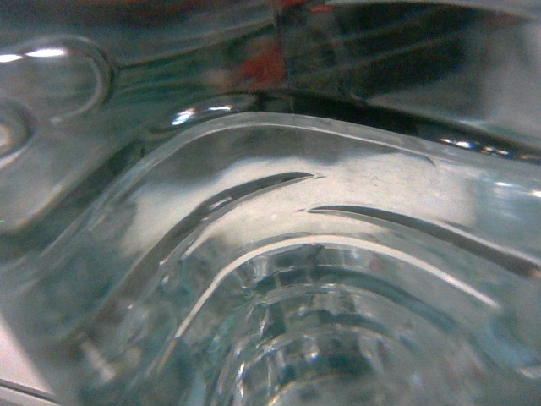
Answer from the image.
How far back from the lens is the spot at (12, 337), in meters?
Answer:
0.181
